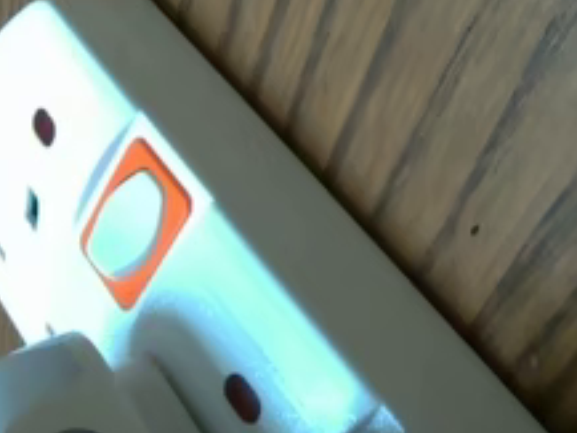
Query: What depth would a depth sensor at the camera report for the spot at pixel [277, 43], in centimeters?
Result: 12.5 cm
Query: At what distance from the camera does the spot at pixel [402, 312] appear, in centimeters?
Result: 11.0 cm
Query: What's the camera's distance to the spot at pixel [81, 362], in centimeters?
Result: 10.8 cm
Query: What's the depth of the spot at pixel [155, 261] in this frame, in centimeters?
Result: 12.1 cm
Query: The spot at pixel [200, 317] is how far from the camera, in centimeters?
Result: 11.5 cm
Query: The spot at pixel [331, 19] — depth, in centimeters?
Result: 11.5 cm
